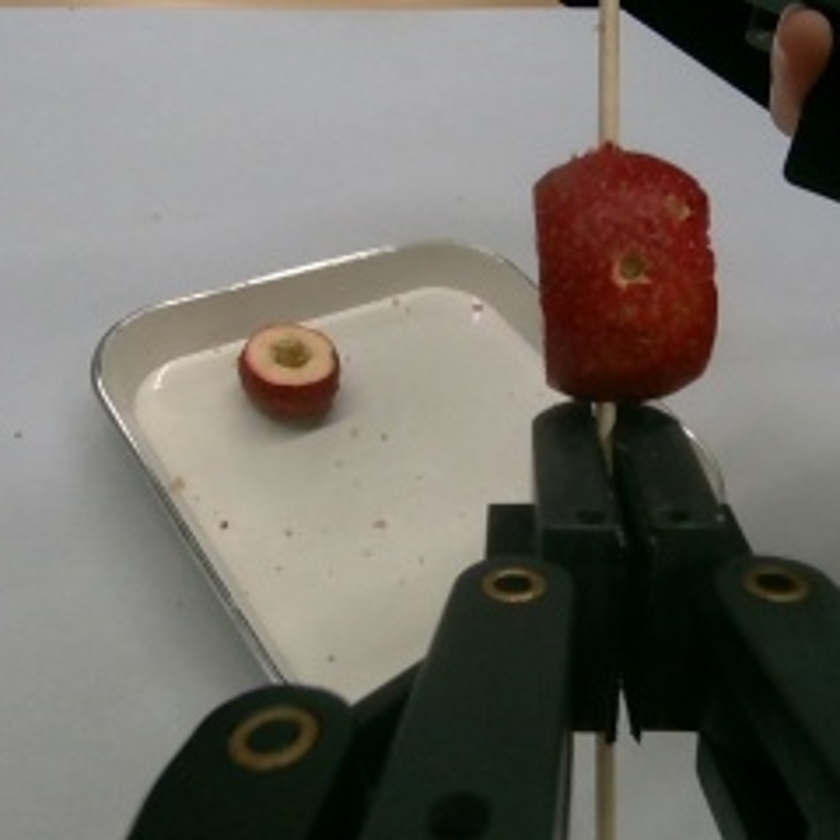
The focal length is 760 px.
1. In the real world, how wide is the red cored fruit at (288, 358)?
~2.8 centimetres
